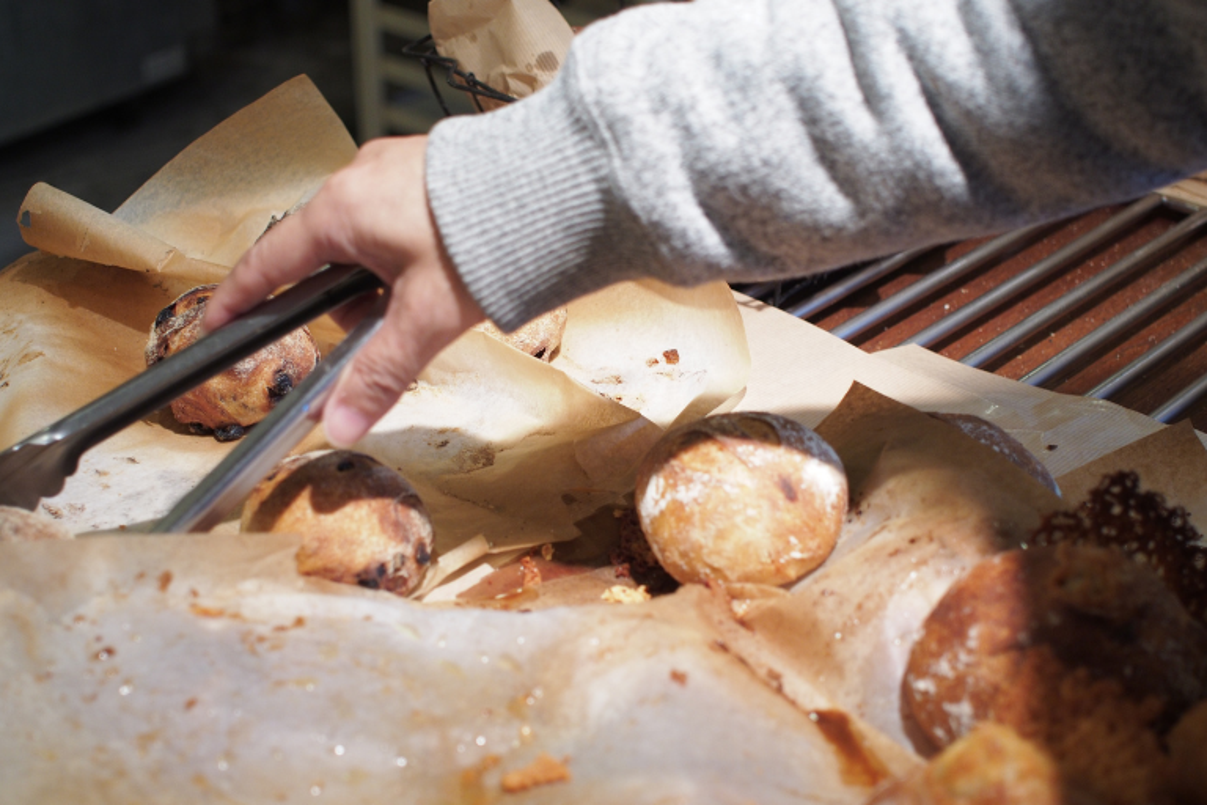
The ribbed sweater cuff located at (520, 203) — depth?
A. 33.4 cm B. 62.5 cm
B
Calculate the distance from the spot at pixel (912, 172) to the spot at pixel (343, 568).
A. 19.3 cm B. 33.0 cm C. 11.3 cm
B
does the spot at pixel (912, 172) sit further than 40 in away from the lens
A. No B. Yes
A
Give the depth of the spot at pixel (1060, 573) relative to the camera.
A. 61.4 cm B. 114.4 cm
A
